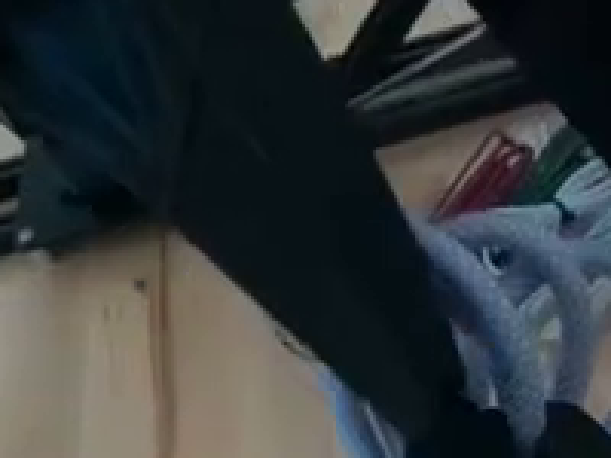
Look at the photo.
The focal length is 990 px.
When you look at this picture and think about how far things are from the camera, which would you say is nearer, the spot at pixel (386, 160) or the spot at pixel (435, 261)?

spot at pixel (435, 261)

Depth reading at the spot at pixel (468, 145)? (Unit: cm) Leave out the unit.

62.4

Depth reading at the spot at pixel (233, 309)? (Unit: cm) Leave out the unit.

58.9

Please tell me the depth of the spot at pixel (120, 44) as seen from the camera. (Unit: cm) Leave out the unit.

11.1

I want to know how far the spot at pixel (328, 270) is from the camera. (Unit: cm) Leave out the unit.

9.8

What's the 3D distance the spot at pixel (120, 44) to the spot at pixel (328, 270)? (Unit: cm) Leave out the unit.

3.5

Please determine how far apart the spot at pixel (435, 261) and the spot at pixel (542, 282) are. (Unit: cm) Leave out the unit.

1.8

